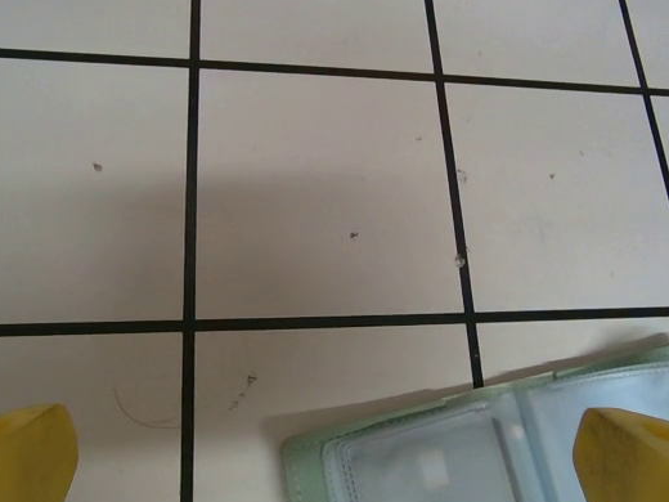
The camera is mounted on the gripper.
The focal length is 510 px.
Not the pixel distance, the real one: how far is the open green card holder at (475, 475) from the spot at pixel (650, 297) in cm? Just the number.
10.2
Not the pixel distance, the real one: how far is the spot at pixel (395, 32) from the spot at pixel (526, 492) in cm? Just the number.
18.3
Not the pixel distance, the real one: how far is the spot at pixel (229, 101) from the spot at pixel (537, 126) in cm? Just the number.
12.8
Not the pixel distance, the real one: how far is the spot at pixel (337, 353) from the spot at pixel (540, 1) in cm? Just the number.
18.8
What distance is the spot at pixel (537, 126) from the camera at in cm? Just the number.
21.6
